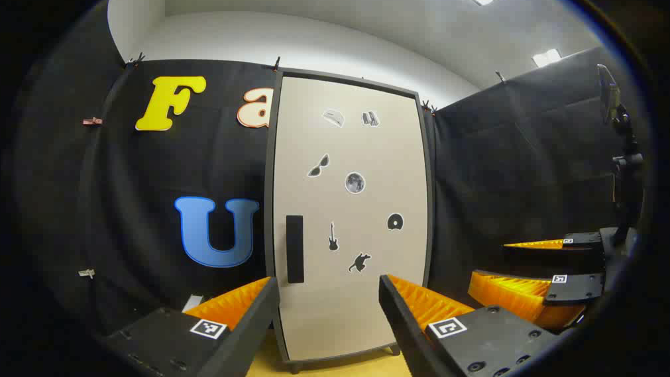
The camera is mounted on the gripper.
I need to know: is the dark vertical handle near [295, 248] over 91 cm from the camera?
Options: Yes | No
No
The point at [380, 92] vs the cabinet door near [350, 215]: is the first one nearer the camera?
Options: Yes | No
No
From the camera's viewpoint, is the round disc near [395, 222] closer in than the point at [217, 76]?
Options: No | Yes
Yes
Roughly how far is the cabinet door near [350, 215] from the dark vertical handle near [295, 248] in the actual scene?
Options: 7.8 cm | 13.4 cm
13.4 cm
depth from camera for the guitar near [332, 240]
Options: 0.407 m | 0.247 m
0.407 m
